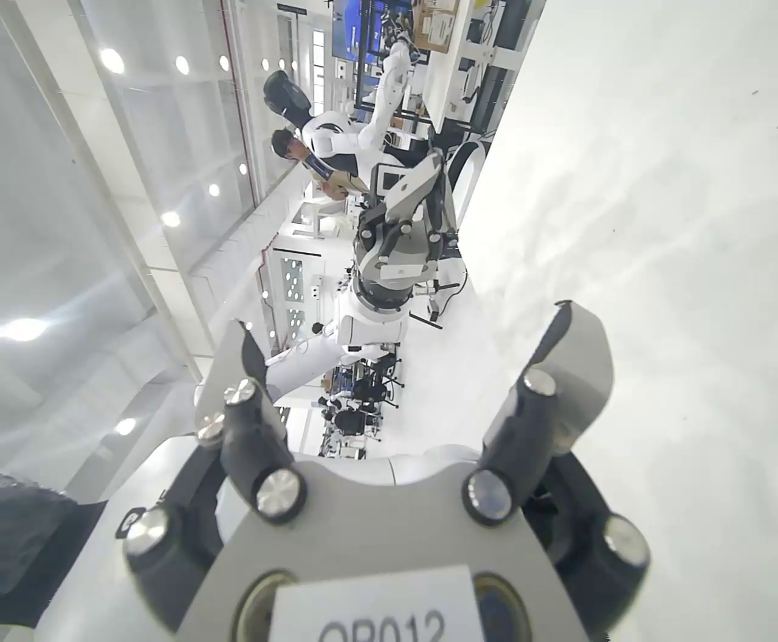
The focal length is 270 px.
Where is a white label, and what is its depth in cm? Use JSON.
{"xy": [430, 605], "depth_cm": 4.1}
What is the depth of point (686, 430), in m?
0.158
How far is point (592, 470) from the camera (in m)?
0.217
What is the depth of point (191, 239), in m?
3.460
